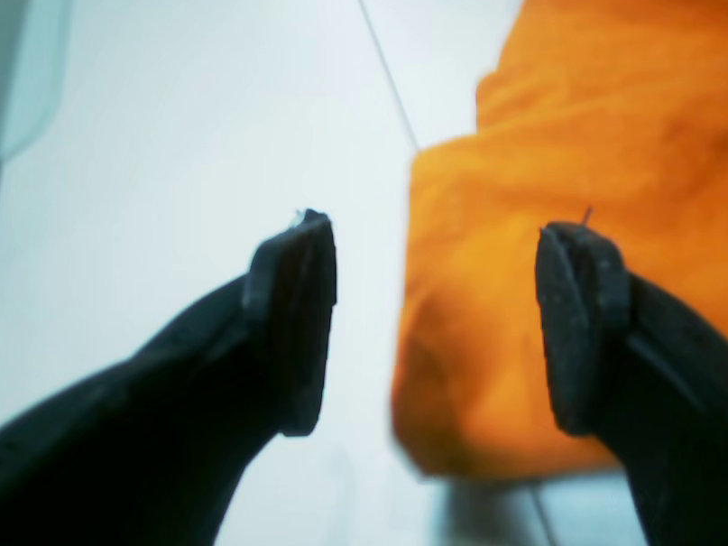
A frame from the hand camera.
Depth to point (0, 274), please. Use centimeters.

Close to 39.5 centimeters.

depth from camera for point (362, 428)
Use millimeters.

I'd say 188 millimeters.

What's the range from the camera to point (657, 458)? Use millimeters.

About 64 millimeters.

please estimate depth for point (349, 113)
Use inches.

Somewhere near 10.9 inches.

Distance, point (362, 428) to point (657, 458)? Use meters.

I get 0.135 meters.

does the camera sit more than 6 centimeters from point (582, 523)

yes

